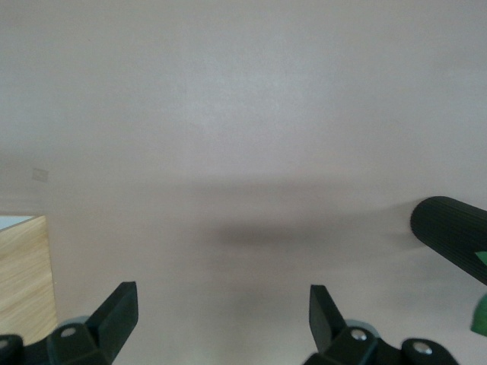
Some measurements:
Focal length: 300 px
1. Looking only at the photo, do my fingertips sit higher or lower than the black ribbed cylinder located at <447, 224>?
Lower.
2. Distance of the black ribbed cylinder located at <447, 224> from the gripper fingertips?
0.430 m.
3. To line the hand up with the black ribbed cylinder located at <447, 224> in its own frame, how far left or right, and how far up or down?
Right 0.324 m / down 0.036 m.
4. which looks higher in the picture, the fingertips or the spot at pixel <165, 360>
The fingertips.
